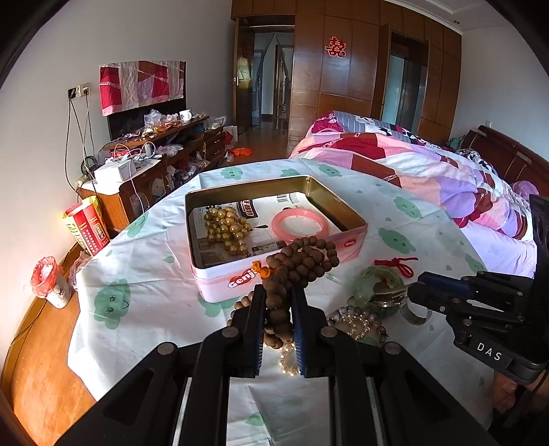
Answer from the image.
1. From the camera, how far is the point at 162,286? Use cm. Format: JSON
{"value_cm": 19.2}
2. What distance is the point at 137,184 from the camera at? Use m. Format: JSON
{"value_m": 0.940}
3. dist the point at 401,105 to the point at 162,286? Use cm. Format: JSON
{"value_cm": 406.9}
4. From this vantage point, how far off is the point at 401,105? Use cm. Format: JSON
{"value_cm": 264.0}
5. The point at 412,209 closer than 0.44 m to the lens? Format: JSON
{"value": true}
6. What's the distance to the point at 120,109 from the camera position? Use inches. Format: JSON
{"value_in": 34.5}
